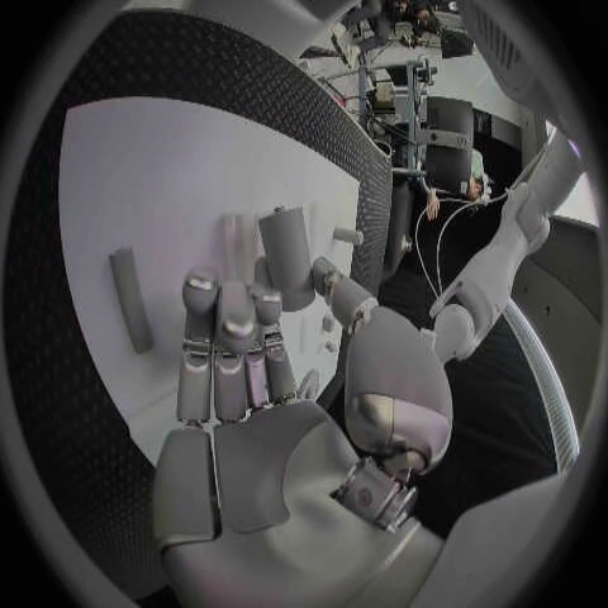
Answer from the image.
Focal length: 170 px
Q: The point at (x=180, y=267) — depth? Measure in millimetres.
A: 102 mm
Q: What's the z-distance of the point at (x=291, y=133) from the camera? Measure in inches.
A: 5.7 in
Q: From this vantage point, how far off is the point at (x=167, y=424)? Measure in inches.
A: 4.4 in
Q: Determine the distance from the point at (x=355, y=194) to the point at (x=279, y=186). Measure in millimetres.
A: 201 mm
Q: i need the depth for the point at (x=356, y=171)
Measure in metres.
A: 0.279 m
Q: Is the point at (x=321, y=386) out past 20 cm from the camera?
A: yes
